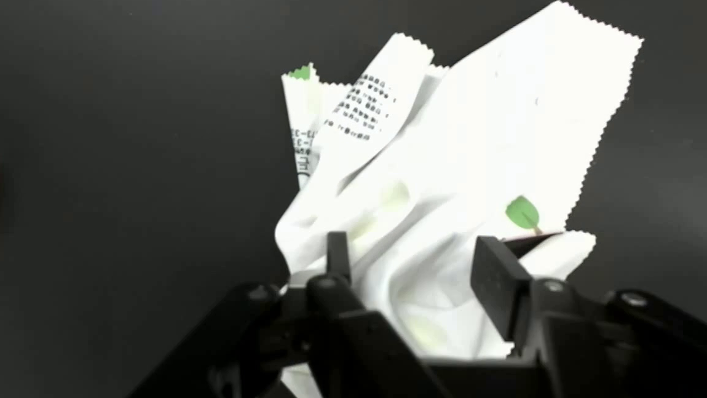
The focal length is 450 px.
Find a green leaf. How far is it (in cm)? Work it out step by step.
Position in the image: (521, 211)
Endpoints: (511, 202), (538, 229)
Apparent span = √((538 − 511)² + (229 − 202)²) = 38 px
Actual span ≈ 1.8 cm
Distance from the camera = focal length × actual span / apparent span = 450 × 1.8 / 38 = 21.3 cm
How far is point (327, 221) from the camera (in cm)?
16.7
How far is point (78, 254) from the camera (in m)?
0.20
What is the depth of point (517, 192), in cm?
20.2
